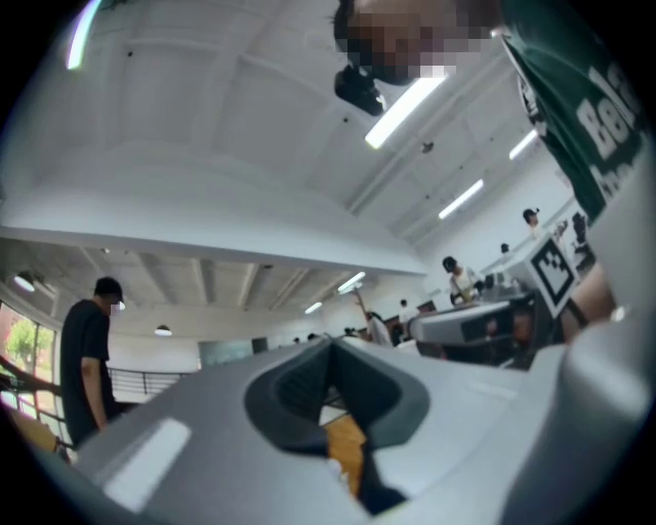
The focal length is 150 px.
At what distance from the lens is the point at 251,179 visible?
72.80 inches

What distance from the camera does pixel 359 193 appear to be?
2.904 m

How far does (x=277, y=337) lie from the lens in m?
5.865

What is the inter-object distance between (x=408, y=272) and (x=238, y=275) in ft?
14.973

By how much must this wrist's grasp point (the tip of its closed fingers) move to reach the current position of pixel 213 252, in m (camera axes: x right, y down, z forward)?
(-1.028, -0.141, 1.057)

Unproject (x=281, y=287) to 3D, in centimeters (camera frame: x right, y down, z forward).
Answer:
(-176.1, 90.0, 539.7)

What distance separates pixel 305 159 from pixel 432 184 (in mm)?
2718

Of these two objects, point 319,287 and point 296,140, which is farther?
point 319,287

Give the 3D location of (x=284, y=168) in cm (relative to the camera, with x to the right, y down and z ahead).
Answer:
(-72.5, -149.6, 217.9)

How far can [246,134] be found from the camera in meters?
1.600

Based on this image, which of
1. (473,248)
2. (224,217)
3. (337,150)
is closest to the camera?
(224,217)

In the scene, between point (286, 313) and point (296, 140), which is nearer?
point (296, 140)

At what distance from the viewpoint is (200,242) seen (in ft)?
3.493

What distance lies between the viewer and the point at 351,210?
9.657 ft

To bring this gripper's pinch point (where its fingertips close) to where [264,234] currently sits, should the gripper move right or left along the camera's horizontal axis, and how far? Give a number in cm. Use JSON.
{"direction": "left", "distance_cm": 68.3}

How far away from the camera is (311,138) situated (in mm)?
1887

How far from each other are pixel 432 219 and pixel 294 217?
12.733 ft

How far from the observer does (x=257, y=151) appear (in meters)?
1.840

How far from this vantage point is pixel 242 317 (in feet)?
18.086

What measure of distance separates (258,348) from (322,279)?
3794 millimetres

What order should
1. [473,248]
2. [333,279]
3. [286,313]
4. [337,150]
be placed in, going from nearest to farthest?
[337,150]
[473,248]
[333,279]
[286,313]

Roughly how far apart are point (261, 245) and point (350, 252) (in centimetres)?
124.1

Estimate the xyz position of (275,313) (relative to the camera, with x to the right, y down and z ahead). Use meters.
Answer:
(-2.401, 2.214, 6.369)

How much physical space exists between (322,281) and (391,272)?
9.932ft

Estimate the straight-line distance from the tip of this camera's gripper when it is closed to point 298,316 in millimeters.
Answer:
7225

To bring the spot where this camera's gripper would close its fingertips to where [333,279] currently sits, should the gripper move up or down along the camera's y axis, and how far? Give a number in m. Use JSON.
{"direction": "down", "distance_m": 0.548}

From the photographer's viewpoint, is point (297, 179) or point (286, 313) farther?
point (286, 313)
